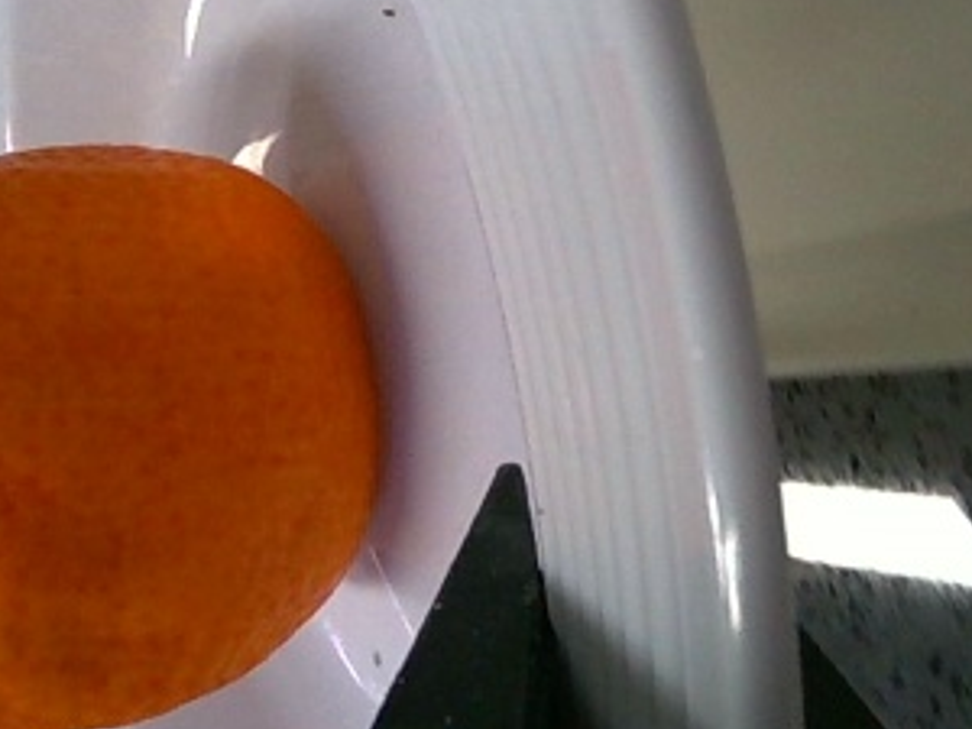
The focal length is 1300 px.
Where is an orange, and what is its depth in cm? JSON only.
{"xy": [66, 396], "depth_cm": 12.2}
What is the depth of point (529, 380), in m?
0.076
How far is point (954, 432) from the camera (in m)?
0.180
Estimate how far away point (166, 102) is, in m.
0.186
